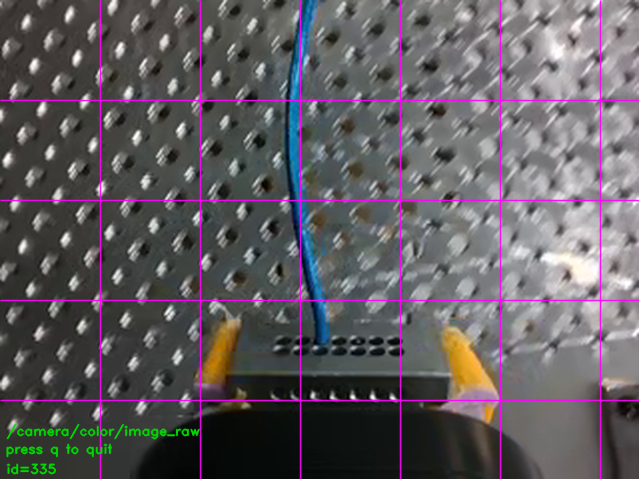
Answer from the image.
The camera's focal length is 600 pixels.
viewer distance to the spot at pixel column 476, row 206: 25.9 cm.
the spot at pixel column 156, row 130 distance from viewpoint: 27.0 cm.
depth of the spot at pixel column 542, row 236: 25.7 cm.
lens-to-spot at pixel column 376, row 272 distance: 26.2 cm.
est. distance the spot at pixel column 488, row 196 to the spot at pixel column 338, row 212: 6.5 cm.
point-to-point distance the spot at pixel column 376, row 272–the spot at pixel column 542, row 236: 7.3 cm.
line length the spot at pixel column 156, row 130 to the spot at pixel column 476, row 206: 14.4 cm.
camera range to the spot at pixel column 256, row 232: 26.6 cm.
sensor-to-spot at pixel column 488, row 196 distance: 25.9 cm.
